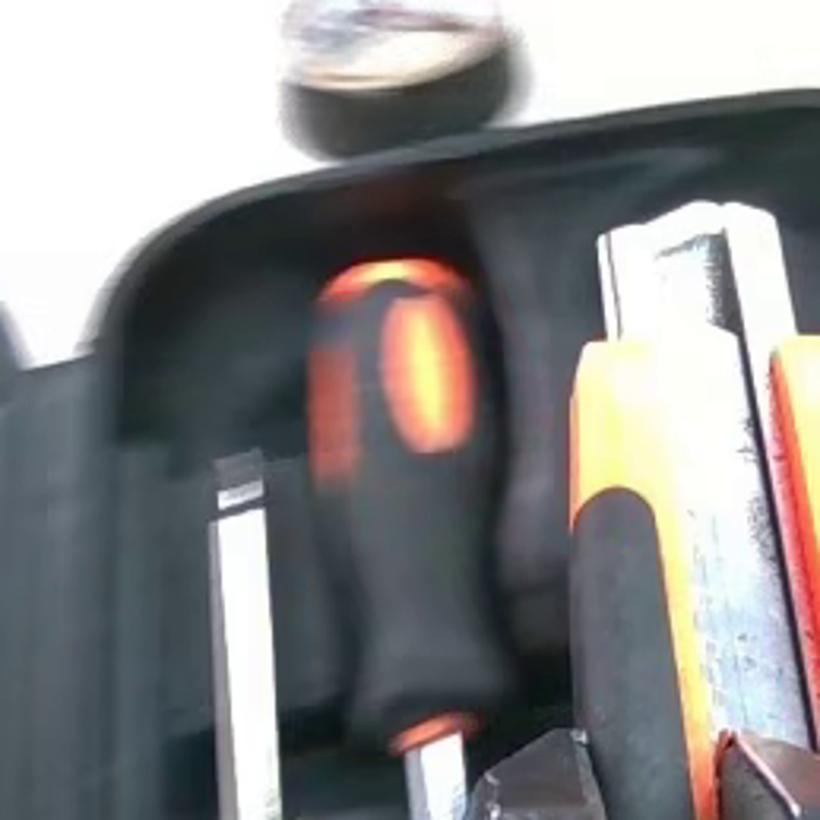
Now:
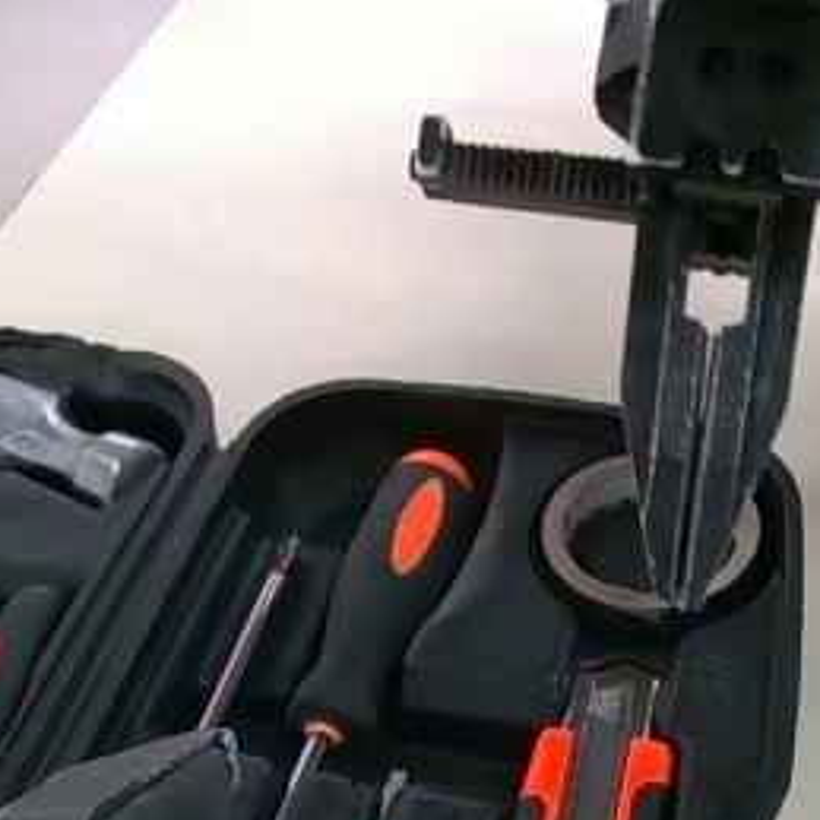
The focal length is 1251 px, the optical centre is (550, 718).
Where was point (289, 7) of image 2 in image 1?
out of view
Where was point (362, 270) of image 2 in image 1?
[112, 78]
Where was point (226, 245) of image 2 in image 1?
out of view
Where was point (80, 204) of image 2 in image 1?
out of view
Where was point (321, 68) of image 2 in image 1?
out of view
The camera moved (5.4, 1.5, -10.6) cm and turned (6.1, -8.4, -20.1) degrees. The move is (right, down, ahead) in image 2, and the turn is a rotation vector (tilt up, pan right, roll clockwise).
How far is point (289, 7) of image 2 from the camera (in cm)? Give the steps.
Match in image 1: out of view, so can't triangulate
Estimated depth ≈ 51.5 cm
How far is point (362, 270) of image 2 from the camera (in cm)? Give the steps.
Match in image 1: (112, 78)
Lens distortion: too large to triangulate
Estimated depth ≈ 40.0 cm
